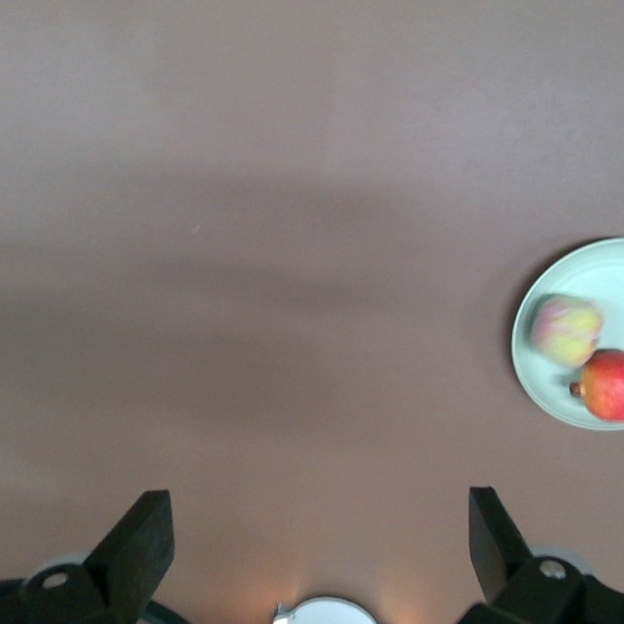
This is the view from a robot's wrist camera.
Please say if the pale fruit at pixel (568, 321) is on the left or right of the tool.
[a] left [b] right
b
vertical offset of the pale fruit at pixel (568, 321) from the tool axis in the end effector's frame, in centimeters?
Up 0.9 cm.
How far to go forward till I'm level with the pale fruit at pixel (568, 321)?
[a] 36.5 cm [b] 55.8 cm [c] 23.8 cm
a
